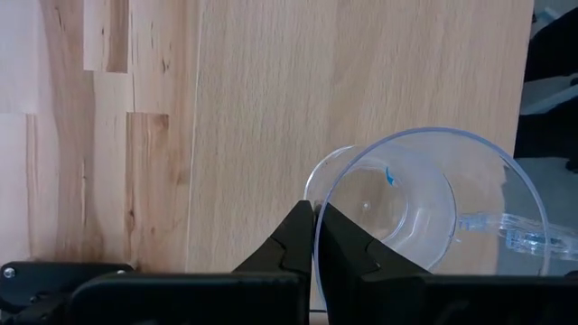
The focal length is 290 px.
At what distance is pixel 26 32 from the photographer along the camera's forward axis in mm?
294

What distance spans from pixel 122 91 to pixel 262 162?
0.221 m

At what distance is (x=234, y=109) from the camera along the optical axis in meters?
0.170

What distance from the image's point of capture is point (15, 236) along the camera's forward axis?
0.310m

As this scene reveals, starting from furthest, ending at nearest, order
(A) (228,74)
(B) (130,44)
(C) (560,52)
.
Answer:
(C) (560,52) → (B) (130,44) → (A) (228,74)

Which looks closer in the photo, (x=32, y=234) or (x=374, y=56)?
(x=374, y=56)

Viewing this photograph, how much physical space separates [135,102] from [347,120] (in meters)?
0.241

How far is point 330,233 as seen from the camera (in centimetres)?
7.9

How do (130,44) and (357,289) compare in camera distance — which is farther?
(130,44)

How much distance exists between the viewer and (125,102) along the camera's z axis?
0.307m

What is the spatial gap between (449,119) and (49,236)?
1.303 feet

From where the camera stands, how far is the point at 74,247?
0.315 metres

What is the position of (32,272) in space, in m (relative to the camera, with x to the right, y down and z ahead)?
(-0.258, 0.107, 0.289)

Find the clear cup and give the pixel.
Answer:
(424, 208)

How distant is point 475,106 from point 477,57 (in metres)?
0.030

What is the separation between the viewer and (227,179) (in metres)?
0.174

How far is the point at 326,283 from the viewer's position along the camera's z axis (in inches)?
3.36

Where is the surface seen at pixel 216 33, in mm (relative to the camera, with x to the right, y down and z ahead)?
(-43, -75, 166)
